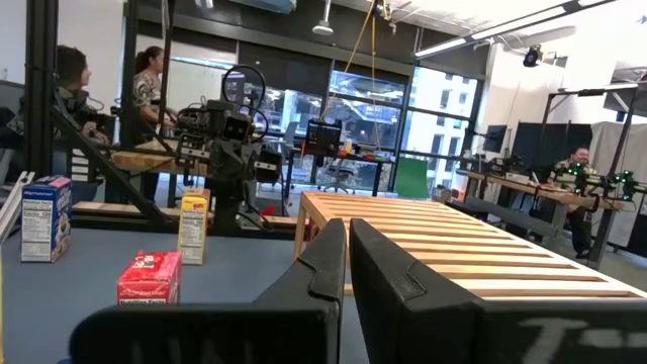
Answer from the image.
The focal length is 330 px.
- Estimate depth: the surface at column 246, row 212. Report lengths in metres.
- The camera is 0.80 meters from the surface at column 246, row 212.
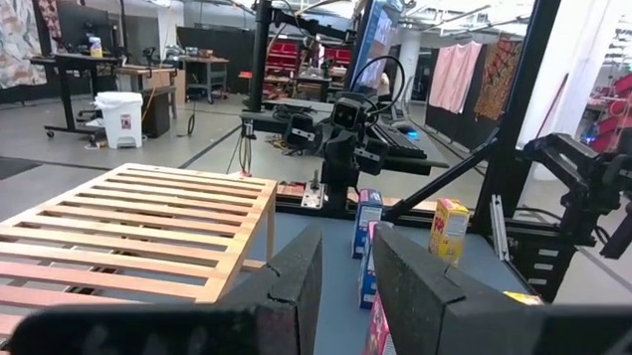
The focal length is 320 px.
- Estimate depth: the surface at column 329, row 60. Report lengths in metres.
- The camera is 4.26 meters from the surface at column 329, row 60.
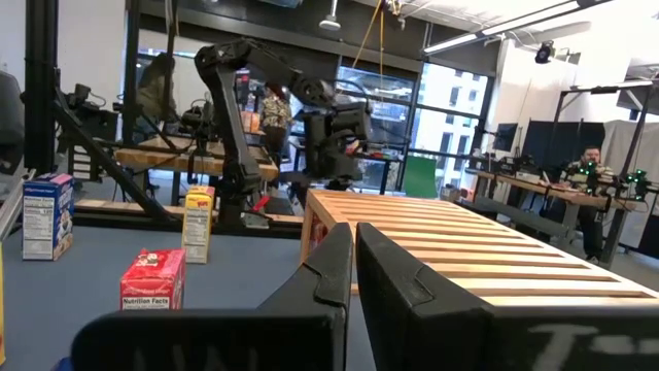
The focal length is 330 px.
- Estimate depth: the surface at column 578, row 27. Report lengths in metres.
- The camera is 3.35 meters from the surface at column 578, row 27.
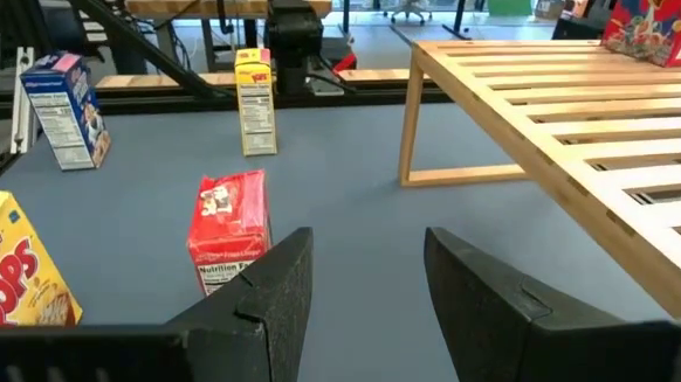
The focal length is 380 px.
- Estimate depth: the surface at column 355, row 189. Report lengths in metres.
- The camera is 0.47 meters from the surface at column 355, row 189.
